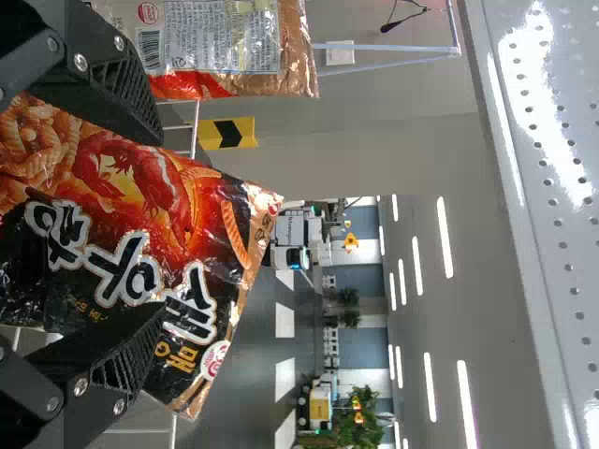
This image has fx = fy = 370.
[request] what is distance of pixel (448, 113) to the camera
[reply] 1.38 m
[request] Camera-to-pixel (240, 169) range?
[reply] 1.74 m
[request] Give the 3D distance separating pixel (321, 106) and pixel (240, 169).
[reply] 0.51 m
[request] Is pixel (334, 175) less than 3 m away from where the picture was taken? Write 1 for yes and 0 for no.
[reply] 1
